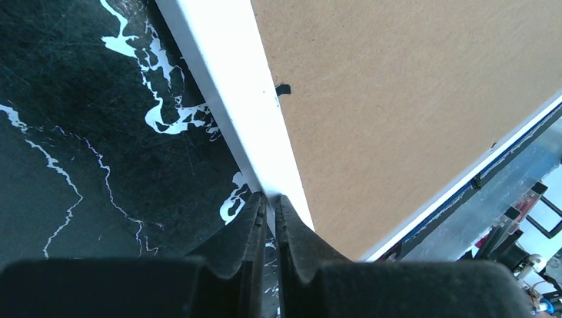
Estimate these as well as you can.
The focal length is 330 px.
**Question:** What's the distance to the spot at (110, 30) from the camera position?
**Answer:** 93 mm

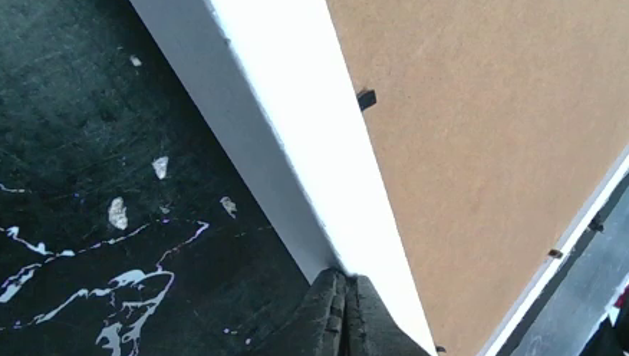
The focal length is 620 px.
**Question:** What's the distance to the spot at (358, 266) from the camera position?
**Answer:** 142 mm

